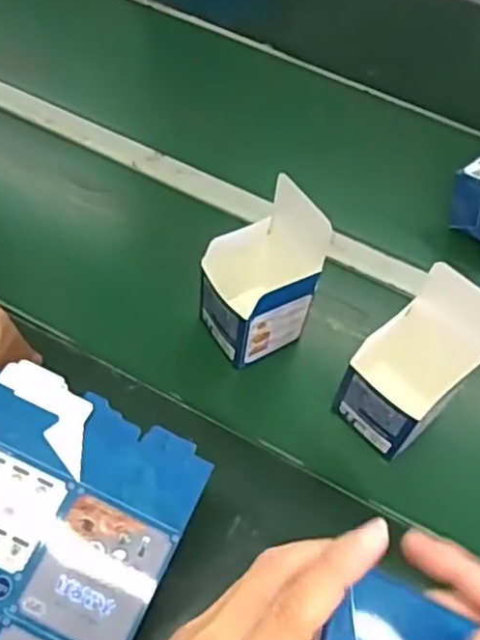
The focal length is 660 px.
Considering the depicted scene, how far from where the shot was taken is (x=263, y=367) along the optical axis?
71.2 centimetres

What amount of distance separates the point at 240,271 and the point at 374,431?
0.20 m

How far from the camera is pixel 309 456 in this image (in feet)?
2.15

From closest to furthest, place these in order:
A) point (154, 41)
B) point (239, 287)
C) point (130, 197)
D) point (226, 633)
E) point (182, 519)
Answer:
point (226, 633), point (182, 519), point (239, 287), point (130, 197), point (154, 41)

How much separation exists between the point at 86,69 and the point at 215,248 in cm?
46.8

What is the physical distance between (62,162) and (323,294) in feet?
1.22

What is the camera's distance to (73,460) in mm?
465

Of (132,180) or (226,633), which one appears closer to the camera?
(226,633)

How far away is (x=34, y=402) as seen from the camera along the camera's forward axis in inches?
18.92

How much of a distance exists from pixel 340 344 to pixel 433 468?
159mm

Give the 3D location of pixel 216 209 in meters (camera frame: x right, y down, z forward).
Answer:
(-0.028, -0.132, 0.801)

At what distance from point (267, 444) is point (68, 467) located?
0.827 feet

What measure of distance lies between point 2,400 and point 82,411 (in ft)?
0.19

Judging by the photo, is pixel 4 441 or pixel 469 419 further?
pixel 469 419

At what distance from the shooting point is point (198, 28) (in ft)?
3.19

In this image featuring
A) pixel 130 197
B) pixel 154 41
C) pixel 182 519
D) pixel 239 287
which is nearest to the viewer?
pixel 182 519

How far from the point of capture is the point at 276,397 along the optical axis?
2.277 ft

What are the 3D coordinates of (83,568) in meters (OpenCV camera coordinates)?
(-0.103, 0.163, 0.432)

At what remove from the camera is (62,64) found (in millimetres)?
948

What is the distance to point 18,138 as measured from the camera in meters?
0.84

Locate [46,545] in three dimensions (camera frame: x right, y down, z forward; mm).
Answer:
(-128, 149, 435)

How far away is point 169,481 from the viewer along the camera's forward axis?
46.9 cm
